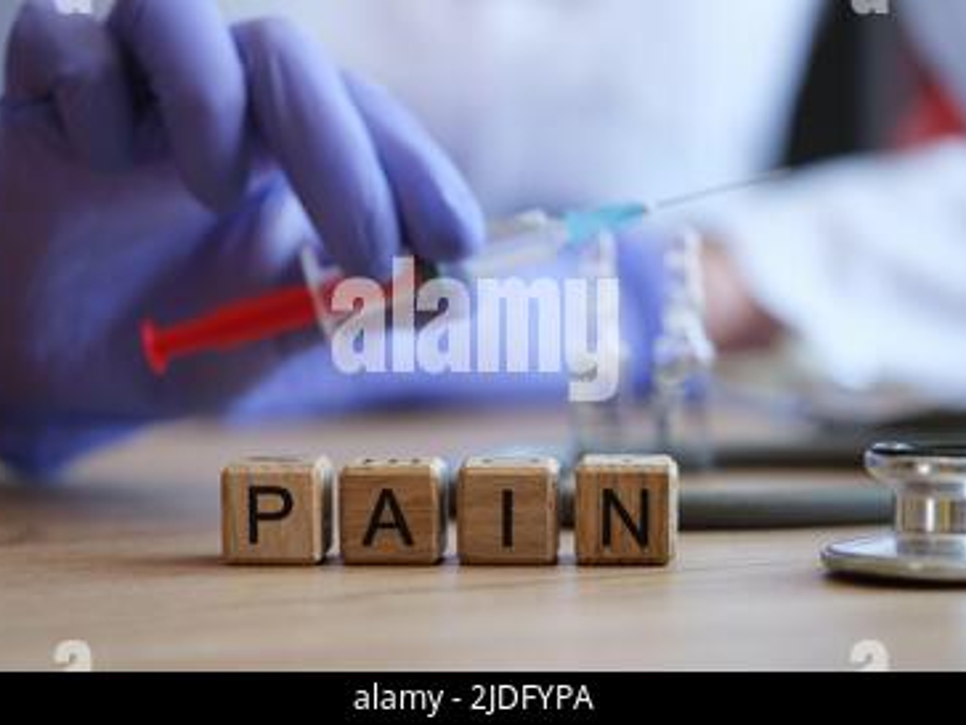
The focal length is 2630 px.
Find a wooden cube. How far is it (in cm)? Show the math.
Position in the image: (277, 511)
Edge pixels: (224, 535), (333, 484)
Apparent size = sqrt((333 - 224)**2 + (535 - 484)**2) = 120 px
True size ~ 2.3 cm
Distance from the camera = focal length * true size / apparent size = 2630 * 2.3 / 120 = 50.4 cm
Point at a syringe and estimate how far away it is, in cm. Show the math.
Position in the image: (492, 261)
Edge pixels: (147, 351), (784, 171)
Apparent size = sqrt((784 - 147)**2 + (351 - 171)**2) = 662 px
True size ~ 14.4 cm
Distance from the camera = focal length * true size / apparent size = 2630 * 14.4 / 662 = 57.2 cm
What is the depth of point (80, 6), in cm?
55.8
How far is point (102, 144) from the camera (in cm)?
55.8
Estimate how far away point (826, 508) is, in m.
0.532
